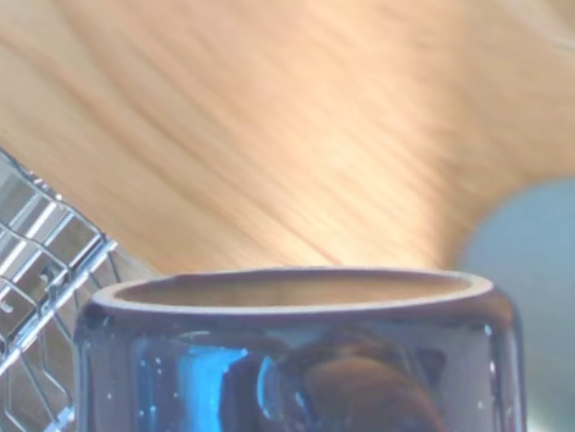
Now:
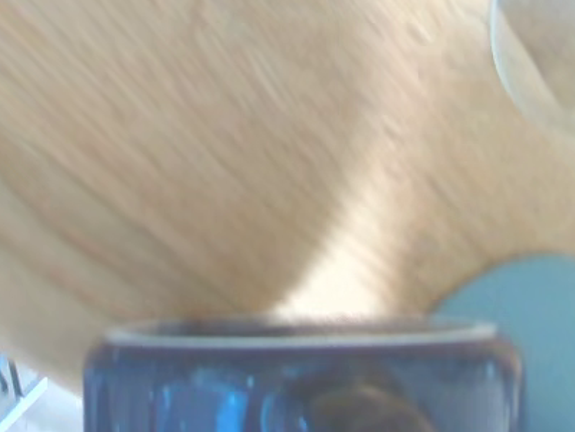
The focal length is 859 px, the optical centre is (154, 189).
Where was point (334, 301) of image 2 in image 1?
[384, 206]
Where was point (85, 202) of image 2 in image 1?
[157, 84]
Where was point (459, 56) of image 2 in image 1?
out of view
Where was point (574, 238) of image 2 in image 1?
out of view
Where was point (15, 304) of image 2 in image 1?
[102, 176]
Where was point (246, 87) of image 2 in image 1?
out of view
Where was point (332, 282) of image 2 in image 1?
[380, 185]
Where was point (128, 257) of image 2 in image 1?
[195, 139]
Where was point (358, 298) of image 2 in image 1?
[407, 205]
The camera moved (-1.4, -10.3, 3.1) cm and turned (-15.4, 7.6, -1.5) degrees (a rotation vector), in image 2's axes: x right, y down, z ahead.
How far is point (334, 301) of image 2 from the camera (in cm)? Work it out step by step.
Same point in image 1: (384, 206)
Lens distortion: small
Corrected for the turn = (384, 206) rotated by (15.4, -7.6, 1.5) degrees = (272, -22)
Shift in y = -22 - 301 = -323 px
Pixels from centre = -22 - 189 = -211 px
Depth = (focal length * move down - pixels from centre * move ahead) / shift = (859 * (-10.3) - (-211) * 3.1) / (-323) = (-8847.7 - (-654.1)) / (-323) = -8193.6 / (-323) = 25.4 cm
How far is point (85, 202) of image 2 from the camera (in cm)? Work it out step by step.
Same point in image 1: (157, 84)
Lens distortion: small
Corrected for the turn = (157, 84) rotated by (15.4, -7.6, 1.5) degrees = (44, -168)
Shift in y = -168 - 202 = -370 px
Pixels from centre = -168 - 189 = -357 px
Depth = (focal length * move down - pixels from centre * move ahead) / shift = (859 * (-10.3) - (-357) * 3.1) / (-370) = (-8847.7 - (-1106.7)) / (-370) = -7741 / (-370) = 20.9 cm
